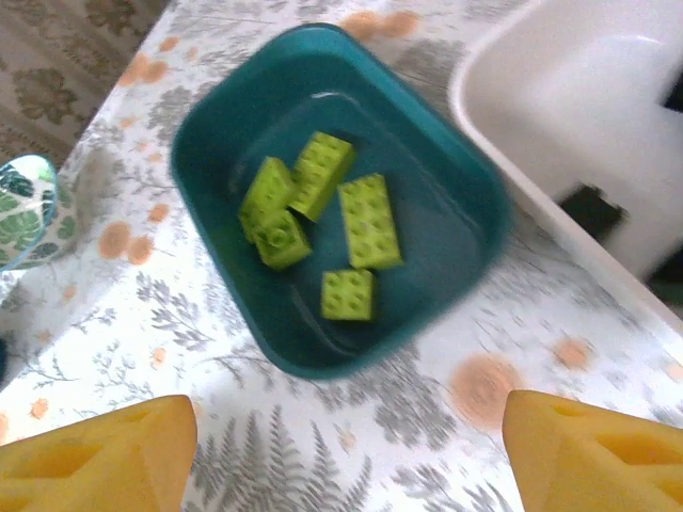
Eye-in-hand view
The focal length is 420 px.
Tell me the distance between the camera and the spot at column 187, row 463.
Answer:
Around 9.0 centimetres
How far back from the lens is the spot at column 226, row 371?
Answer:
Around 31.4 centimetres
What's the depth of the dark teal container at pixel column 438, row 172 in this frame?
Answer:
Around 29.0 centimetres
